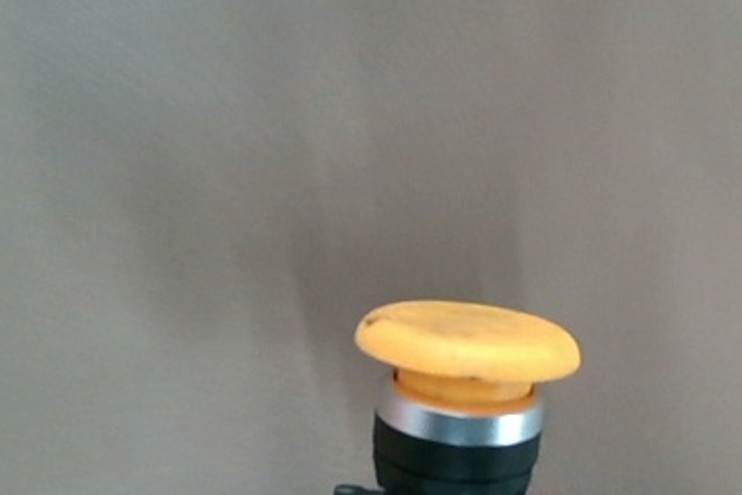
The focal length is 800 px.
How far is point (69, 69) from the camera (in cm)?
17.1
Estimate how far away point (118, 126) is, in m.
0.176
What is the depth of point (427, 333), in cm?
13.0
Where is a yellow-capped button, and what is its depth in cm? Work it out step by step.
Location: (464, 355)
Edges: (361, 350), (579, 358)
Apparent span = √((579 − 361)² + (358 − 350)²) = 218 px
Physical span ≈ 3.6 cm
Depth = focal length × physical span ÷ apparent span = 800 × 3.6 ÷ 218 = 13.2 cm
